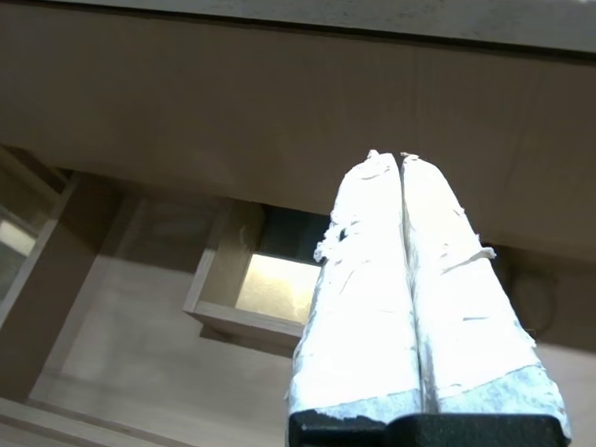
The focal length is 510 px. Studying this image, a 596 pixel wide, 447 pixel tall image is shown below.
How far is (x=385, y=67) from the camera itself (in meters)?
0.350

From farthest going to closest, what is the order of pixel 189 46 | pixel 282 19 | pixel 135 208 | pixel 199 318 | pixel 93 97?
pixel 135 208
pixel 199 318
pixel 93 97
pixel 189 46
pixel 282 19

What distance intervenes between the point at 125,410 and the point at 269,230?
0.335 meters

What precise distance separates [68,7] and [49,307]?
524 millimetres

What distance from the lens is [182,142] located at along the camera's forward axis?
0.547 meters

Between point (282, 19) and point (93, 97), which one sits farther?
point (93, 97)

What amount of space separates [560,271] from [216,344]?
51.2 cm

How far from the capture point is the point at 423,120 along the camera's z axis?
1.280 feet

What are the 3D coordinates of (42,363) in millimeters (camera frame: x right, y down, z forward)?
(-374, 206, 798)

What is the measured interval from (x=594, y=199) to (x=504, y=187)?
3.10 inches

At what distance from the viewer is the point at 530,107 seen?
1.122ft

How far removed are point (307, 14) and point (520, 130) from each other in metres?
0.184

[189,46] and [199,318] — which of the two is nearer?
[189,46]

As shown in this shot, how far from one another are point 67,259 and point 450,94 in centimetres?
65.1

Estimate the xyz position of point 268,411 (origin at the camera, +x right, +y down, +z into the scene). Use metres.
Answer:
(-0.040, 0.259, 0.717)

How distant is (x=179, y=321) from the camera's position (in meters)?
0.793

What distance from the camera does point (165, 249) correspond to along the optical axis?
2.773ft

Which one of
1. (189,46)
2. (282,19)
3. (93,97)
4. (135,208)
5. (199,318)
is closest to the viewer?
(282,19)

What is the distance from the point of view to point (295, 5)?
29.8 centimetres

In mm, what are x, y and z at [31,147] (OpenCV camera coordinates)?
(-335, -97, 674)

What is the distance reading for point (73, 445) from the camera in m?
0.645

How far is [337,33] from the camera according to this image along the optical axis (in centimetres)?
33.8

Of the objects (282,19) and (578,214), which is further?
(578,214)
